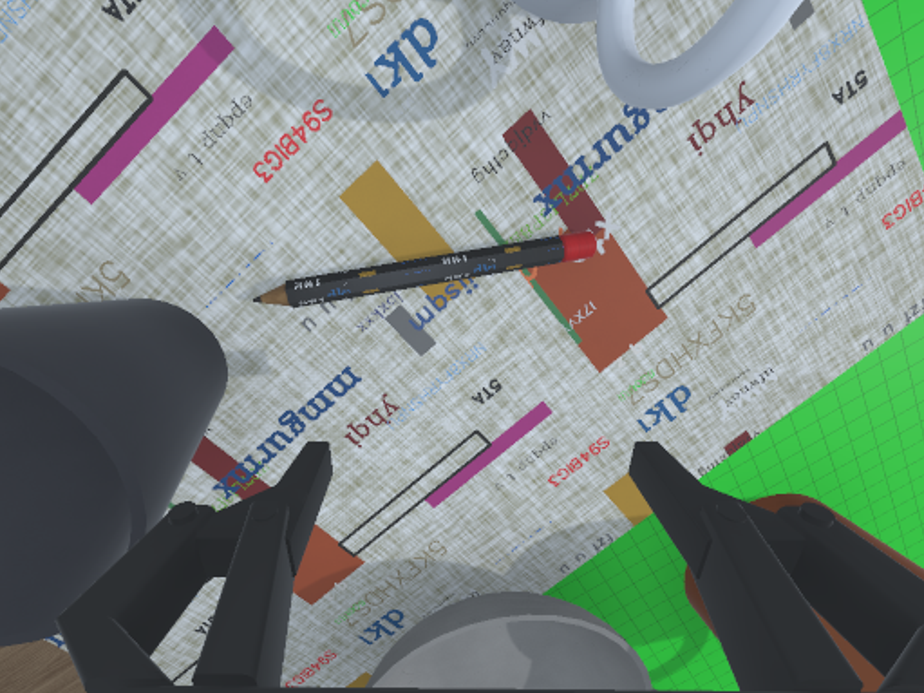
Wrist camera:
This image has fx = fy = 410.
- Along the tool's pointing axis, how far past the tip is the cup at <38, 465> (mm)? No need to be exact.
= 22
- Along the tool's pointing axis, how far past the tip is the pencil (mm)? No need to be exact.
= 67
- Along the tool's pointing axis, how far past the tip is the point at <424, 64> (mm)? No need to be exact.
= 82
